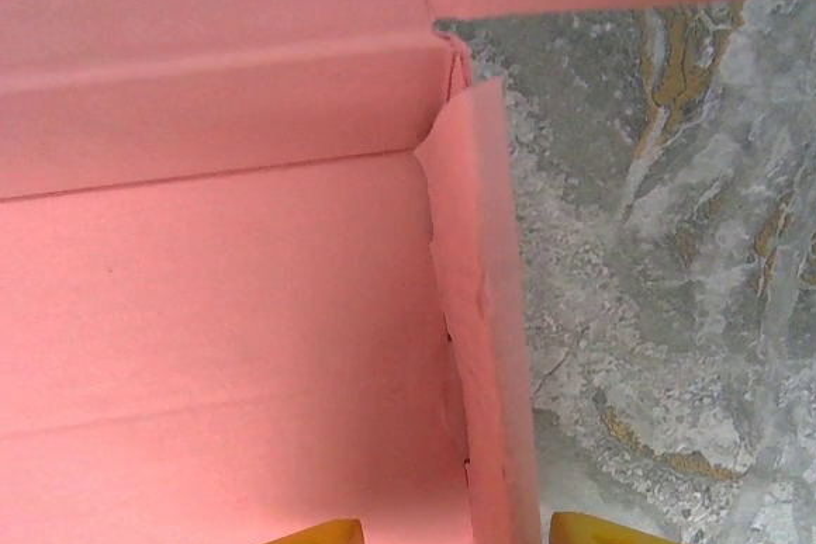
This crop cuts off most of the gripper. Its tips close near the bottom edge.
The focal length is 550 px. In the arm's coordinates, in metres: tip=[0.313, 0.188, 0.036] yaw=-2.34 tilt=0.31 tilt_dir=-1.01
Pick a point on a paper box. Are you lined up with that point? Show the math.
Paper box: at (260, 302)
Going straight down, the gripper lands at: (449, 491)
Gap right in the picture ≈ -0.035 m
Gap up in the picture ≈ 0.040 m
Picture right, in the arm's axes = (cos(yaw), sin(yaw)) = (cos(-2.34), sin(-2.34)) = (-0.696, -0.718)
Picture up, in the arm's axes = (-sin(yaw), cos(yaw)) = (0.718, -0.696)
Move = gap right · picture right + gap up · picture up = -0.035 · (-0.696, -0.718) + 0.040 · (0.718, -0.696) = (0.053, -0.003) m
Target = tip + move = (0.313, 0.188) + (0.053, -0.003) = (0.366, 0.185) m
Length of the move = √(0.053² + (-0.003)²) = 0.053 m
Lined up (within 0.02 m)? 0.053 ≥ 0.02, so no
